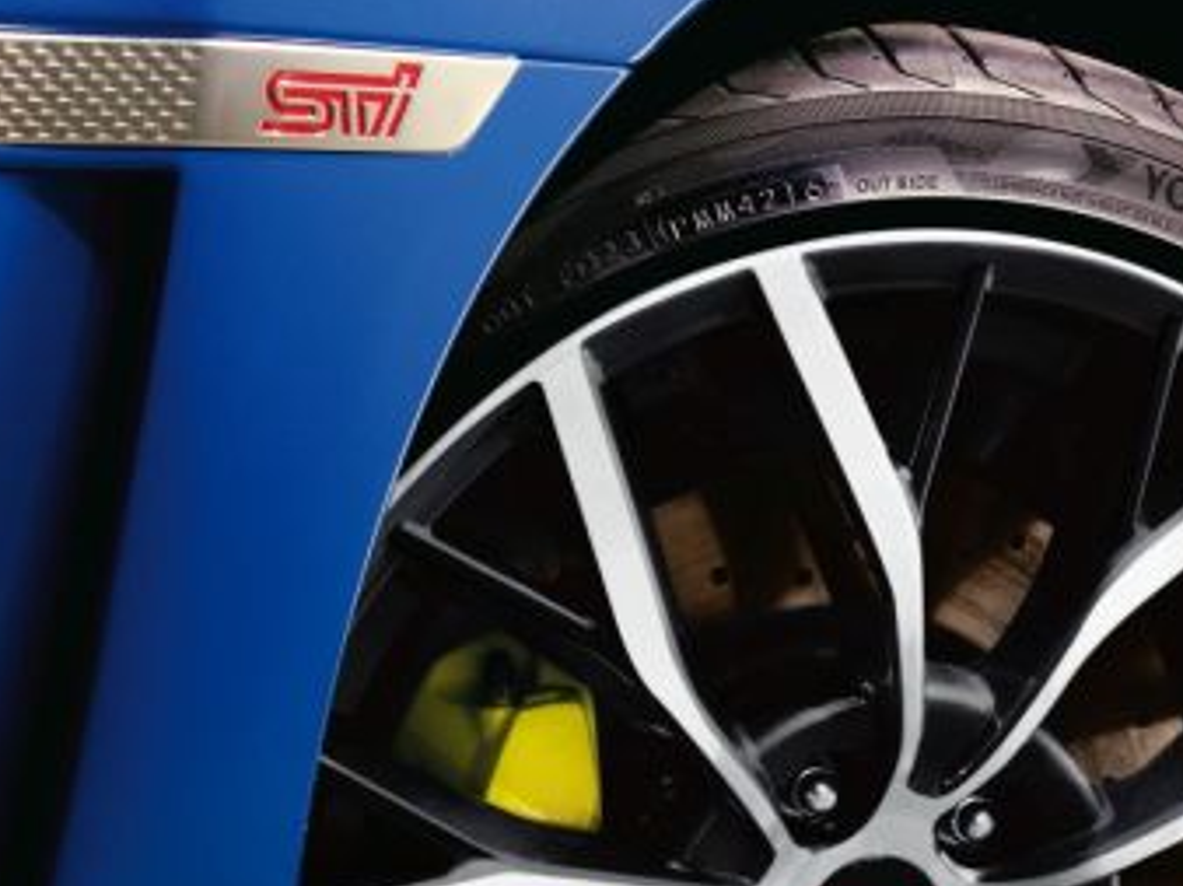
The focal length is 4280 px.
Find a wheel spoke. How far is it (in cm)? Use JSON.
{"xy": [859, 478], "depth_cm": 162.4}
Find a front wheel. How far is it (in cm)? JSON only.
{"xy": [908, 884], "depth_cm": 166.7}
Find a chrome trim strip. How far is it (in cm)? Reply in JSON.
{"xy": [194, 96], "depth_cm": 138.5}
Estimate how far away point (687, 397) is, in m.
1.641
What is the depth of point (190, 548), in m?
1.424
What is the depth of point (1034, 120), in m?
1.638
